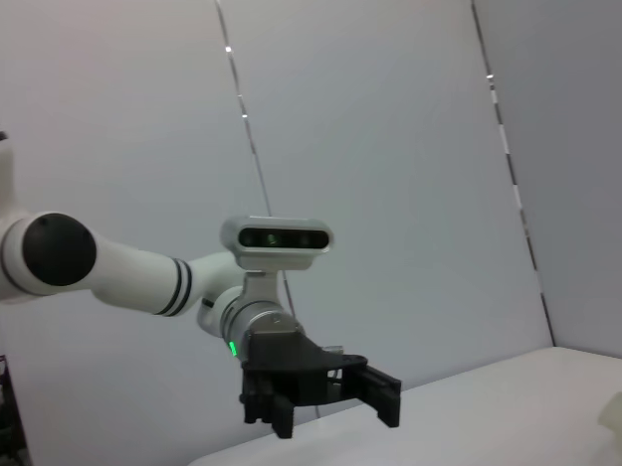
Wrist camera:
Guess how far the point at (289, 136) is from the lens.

Approximately 91.0 centimetres.

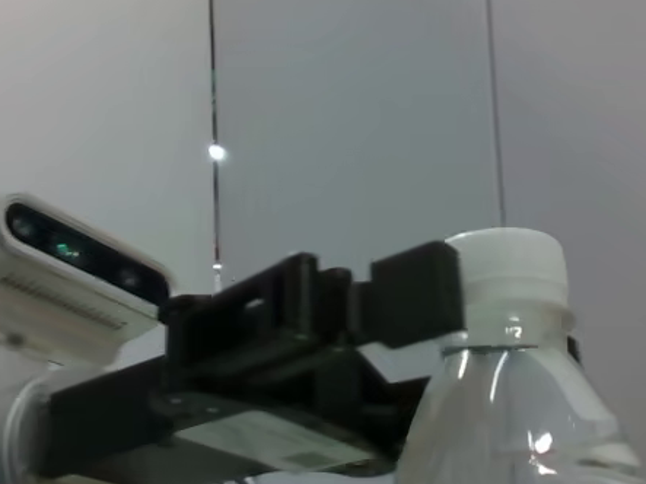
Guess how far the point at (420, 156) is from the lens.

Approximately 72.4 centimetres.

